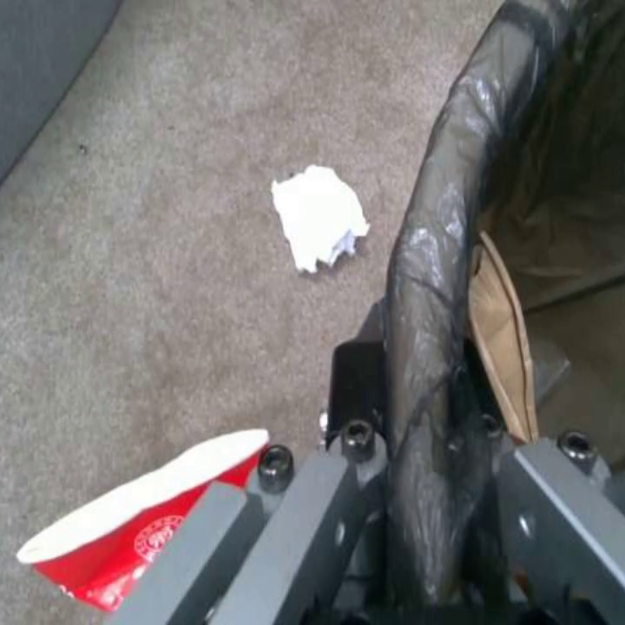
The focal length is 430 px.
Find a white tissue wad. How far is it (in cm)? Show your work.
Location: (316, 205)
Endpoints: (301, 172), (337, 257)
Apparent size = sqrt((337 - 301)^2 + (257 - 172)^2) = 92 px
Physical size: about 10.6 cm
Depth = focal length * physical size / apparent size = 430 * 10.6 / 92 = 49.5 cm
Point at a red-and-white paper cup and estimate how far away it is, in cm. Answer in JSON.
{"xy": [96, 552], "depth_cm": 30.0}
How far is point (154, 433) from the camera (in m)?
0.402
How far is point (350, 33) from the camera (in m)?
0.643
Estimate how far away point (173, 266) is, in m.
0.463
